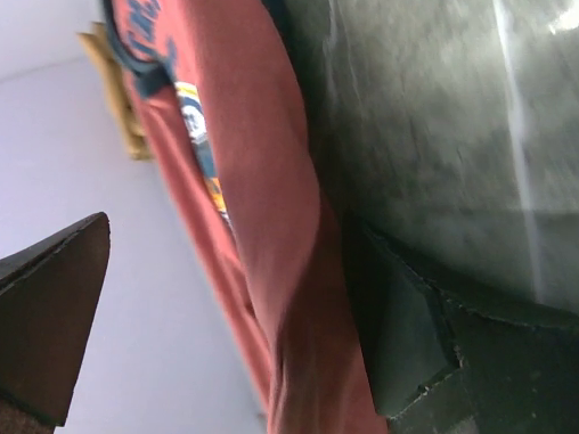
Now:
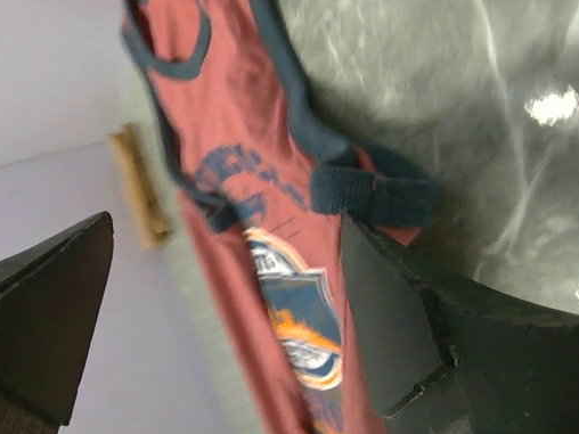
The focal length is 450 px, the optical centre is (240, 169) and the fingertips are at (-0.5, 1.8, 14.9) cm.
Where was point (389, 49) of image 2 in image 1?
out of view
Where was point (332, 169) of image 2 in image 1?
out of view
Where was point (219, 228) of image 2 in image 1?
[147, 92]
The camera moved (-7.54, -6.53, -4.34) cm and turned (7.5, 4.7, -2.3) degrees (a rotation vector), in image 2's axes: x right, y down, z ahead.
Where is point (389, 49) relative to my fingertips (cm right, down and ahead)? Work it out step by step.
In image 1: out of view, so can't triangulate
Depth by eye ~ 17.6 cm
Right of the camera = (x - centre x) * depth / focal length = (389 - 240) * 17.6 / 450 = 5.8 cm
Down from the camera = (y - centre y) * depth / focal length = (49 - 169) * 17.6 / 450 = -4.7 cm
Offset = (right, down, depth) - fingertips = (5.8, -4.7, 17.6) - (-0.5, 1.8, 14.9) = (6.3, -6.5, 2.7) cm
Between the fingers? no
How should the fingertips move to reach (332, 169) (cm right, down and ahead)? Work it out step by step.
In image 1: out of view, so can't triangulate
Depth by eye ~ 15.8 cm
Right of the camera = (x - centre x) * depth / focal length = (332 - 240) * 15.8 / 450 = 3.2 cm
Down from the camera = (y - centre y) * depth / focal length = (169 - 169) * 15.8 / 450 = 0.0 cm
Offset = (right, down, depth) - fingertips = (3.2, 0.0, 15.8) - (-0.5, 1.8, 14.9) = (3.7, -1.8, 0.9) cm
Between the fingers? no
